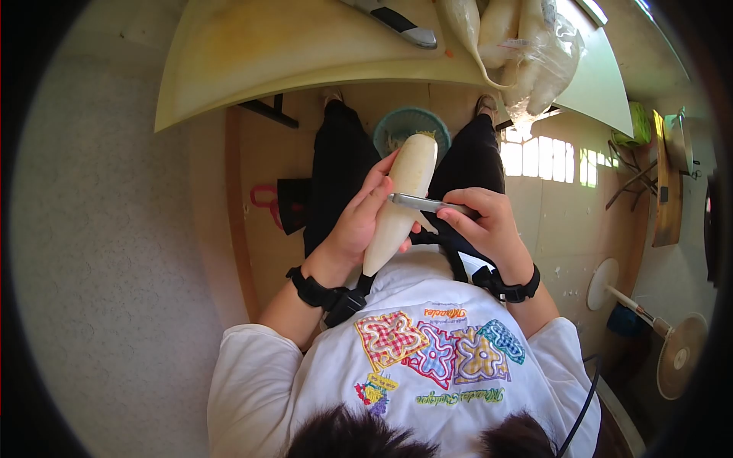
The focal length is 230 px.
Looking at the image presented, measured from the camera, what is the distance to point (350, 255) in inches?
11.61

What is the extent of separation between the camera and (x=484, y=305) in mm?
301

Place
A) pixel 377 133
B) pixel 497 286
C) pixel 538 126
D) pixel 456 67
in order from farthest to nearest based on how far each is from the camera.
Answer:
1. pixel 538 126
2. pixel 377 133
3. pixel 497 286
4. pixel 456 67

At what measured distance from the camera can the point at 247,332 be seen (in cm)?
26.5

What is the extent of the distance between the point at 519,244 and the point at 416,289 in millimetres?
155

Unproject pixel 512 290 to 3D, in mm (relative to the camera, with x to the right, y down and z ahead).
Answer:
(214, 90, 284)

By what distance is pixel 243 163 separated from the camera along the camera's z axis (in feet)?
3.457

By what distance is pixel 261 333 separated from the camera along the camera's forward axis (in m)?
0.271

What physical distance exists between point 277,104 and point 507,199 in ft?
2.889

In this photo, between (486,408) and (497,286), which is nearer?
(486,408)

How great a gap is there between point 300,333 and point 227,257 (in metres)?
0.857

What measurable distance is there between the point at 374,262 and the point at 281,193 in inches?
28.40

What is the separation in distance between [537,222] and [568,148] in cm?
48.0

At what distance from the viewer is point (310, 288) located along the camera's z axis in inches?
12.04

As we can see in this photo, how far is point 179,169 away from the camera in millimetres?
656

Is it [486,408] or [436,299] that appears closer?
[486,408]

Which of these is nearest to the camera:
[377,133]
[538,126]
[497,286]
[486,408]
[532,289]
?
[486,408]

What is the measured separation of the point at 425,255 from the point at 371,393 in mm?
239

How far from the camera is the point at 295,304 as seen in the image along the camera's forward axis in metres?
0.308

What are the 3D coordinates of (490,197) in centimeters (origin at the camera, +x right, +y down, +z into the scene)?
(15.1, -3.8, 25.1)

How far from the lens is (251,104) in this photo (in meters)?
0.564

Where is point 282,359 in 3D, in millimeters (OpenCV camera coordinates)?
(-103, 161, 244)

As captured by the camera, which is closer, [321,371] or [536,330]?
[321,371]
